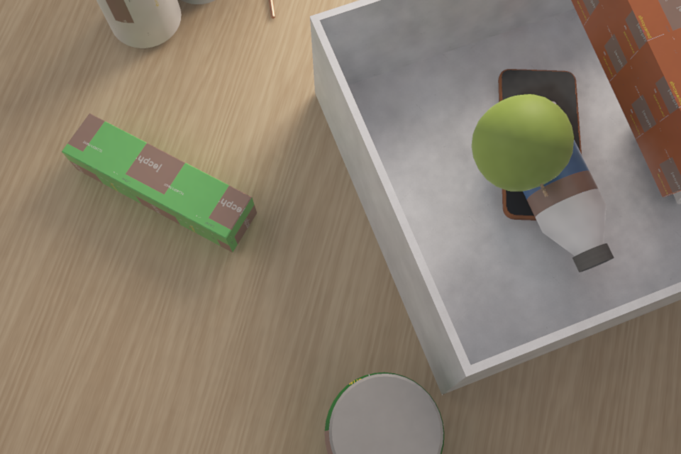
[INFO] farther item, point (526, 174) vs point (259, 116): Point (259, 116)
[INFO] the box at (161, 182) distance from lens: 605 mm
[INFO] 3D dist the box at (161, 182) to point (515, 32): 366 mm
[INFO] nearer to lens (point (513, 355) / point (509, 337)): Point (513, 355)
[INFO] far object point (657, 89) vs point (562, 53): Point (562, 53)
[INFO] depth of point (515, 32): 697 mm
